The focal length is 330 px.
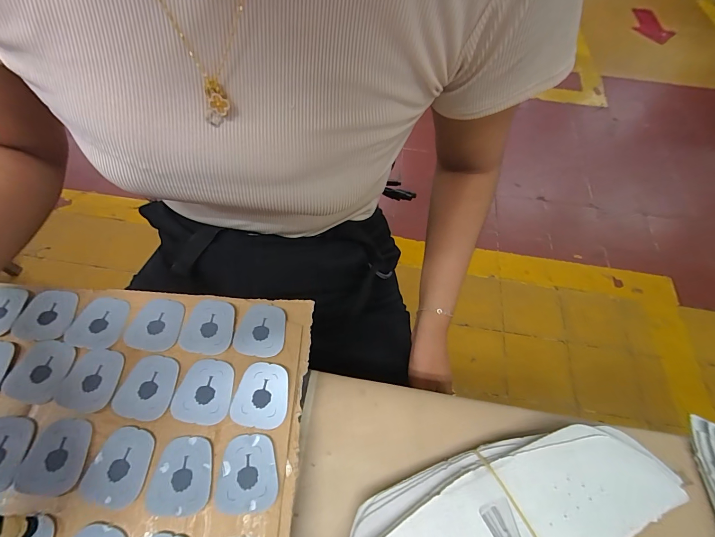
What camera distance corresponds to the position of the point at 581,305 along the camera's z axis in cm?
112.0

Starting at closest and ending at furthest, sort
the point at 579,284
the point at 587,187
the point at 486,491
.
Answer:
the point at 486,491 → the point at 579,284 → the point at 587,187

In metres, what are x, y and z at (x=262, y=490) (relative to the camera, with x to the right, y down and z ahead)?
(-0.054, 0.126, 0.189)

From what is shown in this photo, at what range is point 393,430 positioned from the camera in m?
0.23

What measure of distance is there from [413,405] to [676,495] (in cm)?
15.4

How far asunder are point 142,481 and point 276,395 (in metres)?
0.08

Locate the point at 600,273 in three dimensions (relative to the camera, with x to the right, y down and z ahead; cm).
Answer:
(85.4, 1.7, 116.3)

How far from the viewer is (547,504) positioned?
0.18 metres

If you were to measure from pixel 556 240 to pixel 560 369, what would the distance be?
0.49m

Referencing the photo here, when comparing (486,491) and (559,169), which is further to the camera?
(559,169)

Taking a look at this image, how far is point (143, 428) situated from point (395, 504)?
0.16 metres

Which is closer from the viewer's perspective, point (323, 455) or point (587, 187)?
point (323, 455)

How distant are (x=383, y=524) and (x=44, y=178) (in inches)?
14.44

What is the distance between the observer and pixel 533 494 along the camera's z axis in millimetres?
186

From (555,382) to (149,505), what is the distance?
111.0cm

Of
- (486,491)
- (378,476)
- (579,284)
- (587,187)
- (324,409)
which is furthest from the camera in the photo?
(587,187)

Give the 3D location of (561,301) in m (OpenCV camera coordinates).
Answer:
(0.692, 0.113, 1.122)

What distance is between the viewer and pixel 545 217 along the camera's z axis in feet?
4.41

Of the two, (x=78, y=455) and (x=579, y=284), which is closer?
(x=78, y=455)

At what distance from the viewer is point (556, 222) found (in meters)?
1.31

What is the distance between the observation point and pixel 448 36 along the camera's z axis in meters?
0.18

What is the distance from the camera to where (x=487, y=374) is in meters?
1.01

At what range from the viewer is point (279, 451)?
20.1 centimetres
